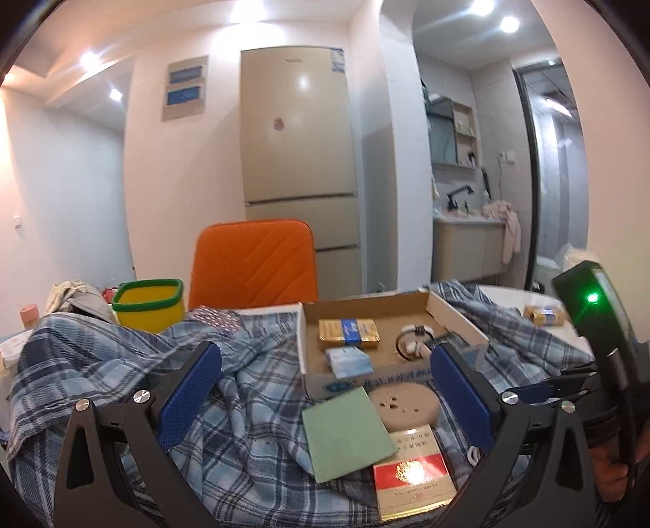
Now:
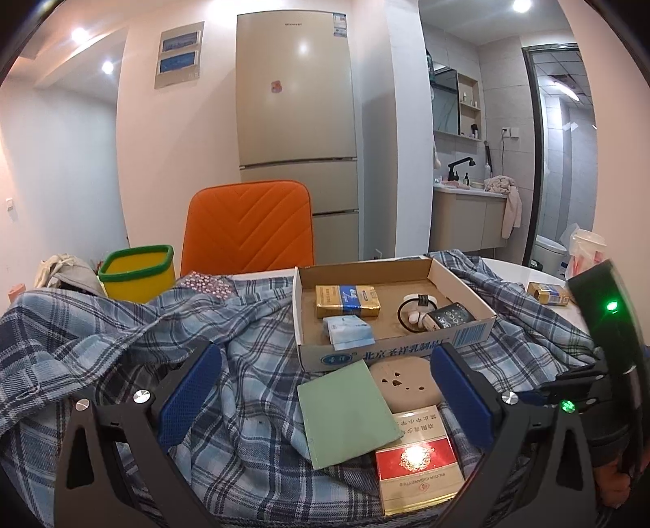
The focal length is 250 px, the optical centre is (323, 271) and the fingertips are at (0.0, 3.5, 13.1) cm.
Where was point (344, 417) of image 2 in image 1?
[345, 437]
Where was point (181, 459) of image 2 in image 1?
[193, 474]
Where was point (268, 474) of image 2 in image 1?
[275, 487]
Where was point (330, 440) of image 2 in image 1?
[331, 457]
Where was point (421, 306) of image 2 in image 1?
[418, 337]
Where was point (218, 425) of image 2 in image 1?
[229, 445]
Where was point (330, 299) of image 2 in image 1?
[332, 332]
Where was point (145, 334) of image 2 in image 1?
[163, 361]
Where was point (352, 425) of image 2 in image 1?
[351, 444]
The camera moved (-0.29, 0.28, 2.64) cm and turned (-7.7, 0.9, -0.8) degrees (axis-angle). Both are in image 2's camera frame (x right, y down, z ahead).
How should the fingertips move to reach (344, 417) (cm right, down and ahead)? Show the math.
In image 1: (345, 437)
Lens distortion: too large to triangulate
Depth by eye: about 17.4 cm
Right of the camera: about 1.7 cm
Down from the camera: about 11.7 cm
From the fingertips = (right, down, depth) - fingertips = (1.7, 11.7, 17.4) - (0.0, 3.5, 13.1) = (1.7, 8.2, 4.3) cm
Between the fingers? no
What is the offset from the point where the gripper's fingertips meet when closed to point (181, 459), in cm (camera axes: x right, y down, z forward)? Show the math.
In image 1: (193, 474)
Lens distortion: too large to triangulate
Depth by eye: about 13.2 cm
Right of the camera: about -11.4 cm
Down from the camera: about 15.1 cm
From the fingertips = (right, down, depth) - fingertips = (-11.4, 15.1, 13.2) - (0.0, 3.5, 13.1) = (-11.4, 11.6, 0.1) cm
Between the fingers? no
